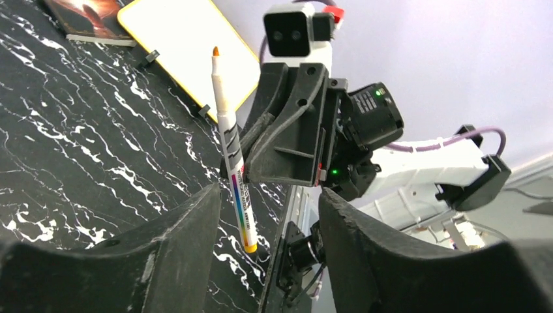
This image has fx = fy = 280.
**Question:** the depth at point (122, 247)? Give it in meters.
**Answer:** 0.071 metres

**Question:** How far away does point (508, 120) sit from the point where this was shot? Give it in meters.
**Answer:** 0.671 metres

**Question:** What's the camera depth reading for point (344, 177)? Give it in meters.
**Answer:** 0.334 metres

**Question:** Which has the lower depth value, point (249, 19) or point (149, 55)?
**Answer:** Point (149, 55)

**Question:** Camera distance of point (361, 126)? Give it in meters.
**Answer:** 0.293 metres

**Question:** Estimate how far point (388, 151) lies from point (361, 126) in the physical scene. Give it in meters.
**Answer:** 0.111 metres

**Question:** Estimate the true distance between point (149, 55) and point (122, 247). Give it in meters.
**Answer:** 0.563 metres

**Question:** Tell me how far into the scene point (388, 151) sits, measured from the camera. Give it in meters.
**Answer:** 0.380 metres

